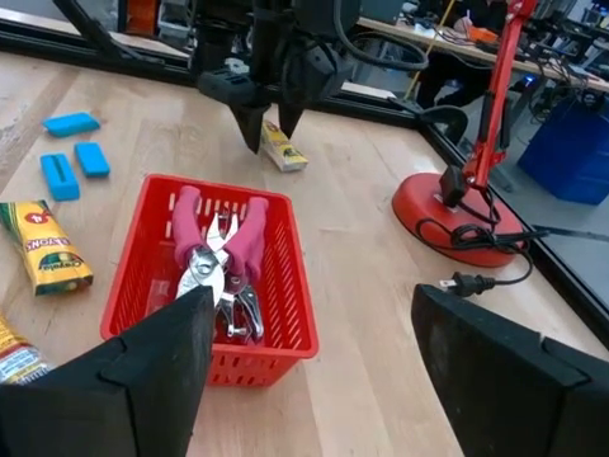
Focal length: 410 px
Taken left-right from the claw, the small blue rectangular block at x=61, y=179 is located 19.3 centimetres left.
Measured at the fingertips, my distance to the red basket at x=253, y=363 is 12.9 centimetres.
The distance from the fingertips to the yellow packet at x=58, y=271 is 21.6 centimetres.
The range from the camera to the small blue rectangular block at x=61, y=179 is 35.1 centimetres.
